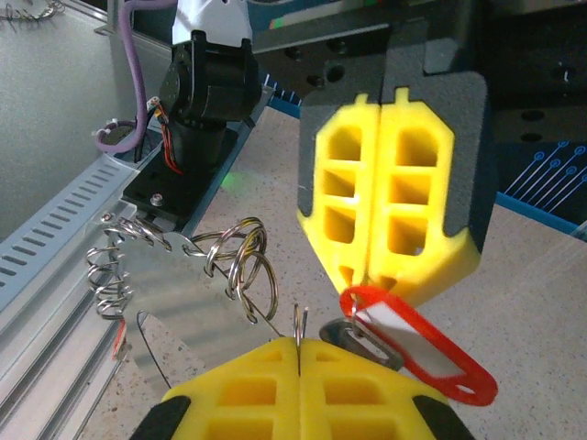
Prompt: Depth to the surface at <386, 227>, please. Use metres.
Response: about 0.098 metres

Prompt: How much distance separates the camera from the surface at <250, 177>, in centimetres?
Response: about 46.5 centimetres

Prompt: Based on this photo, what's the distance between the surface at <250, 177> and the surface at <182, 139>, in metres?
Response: about 0.113 metres

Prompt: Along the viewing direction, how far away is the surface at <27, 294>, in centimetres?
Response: about 26.5 centimetres

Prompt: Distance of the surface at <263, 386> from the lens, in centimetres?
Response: about 7.2 centimetres

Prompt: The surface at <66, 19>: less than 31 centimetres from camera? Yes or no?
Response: no

